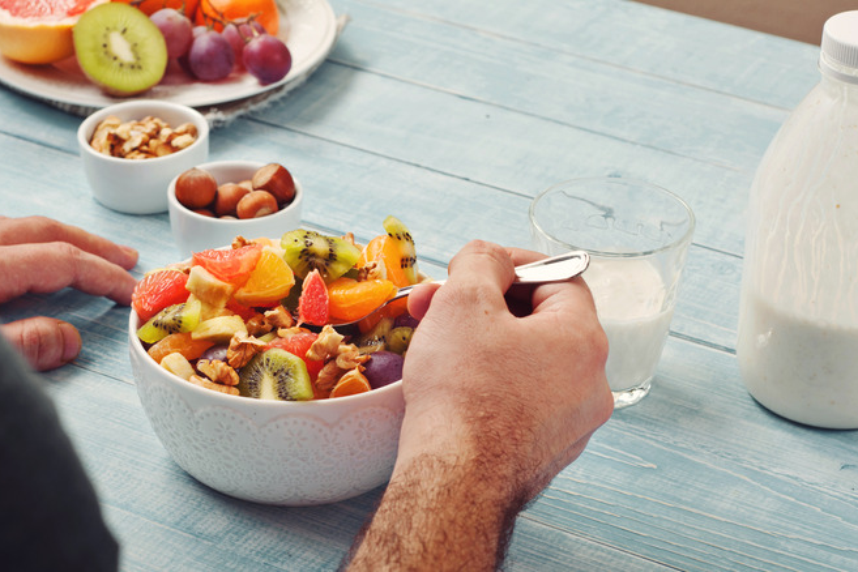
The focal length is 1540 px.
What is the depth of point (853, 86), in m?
0.71
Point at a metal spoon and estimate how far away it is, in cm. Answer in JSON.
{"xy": [523, 274], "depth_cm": 72.5}
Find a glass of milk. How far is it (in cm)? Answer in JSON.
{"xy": [620, 264], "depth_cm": 75.8}
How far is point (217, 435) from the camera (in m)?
0.68
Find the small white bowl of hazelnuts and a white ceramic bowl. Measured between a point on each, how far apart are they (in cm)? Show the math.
Small white bowl of hazelnuts: pixel (231, 204), depth ~ 87.1 cm
White ceramic bowl: pixel (270, 436), depth ~ 67.2 cm
Gap in the image plane ~ 12.2 cm
Depth gap = 87.1 - 67.2 = 19.9 cm
Distance = sqrt(gap in the image plane**2 + depth gap**2) = sqrt(12.2**2 + 19.9**2) = 23.3 cm
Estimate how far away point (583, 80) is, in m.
1.10
